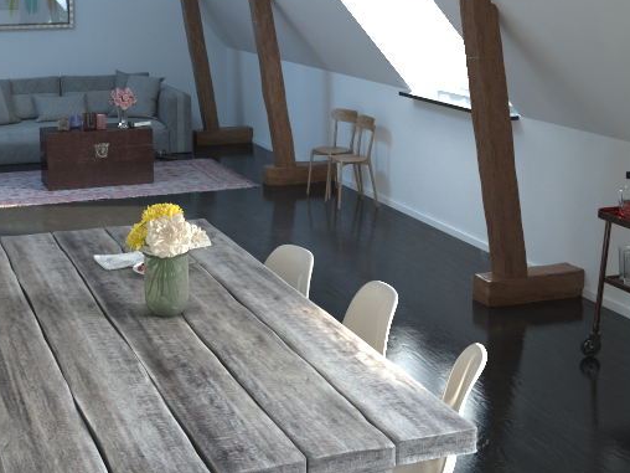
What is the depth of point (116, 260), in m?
4.22
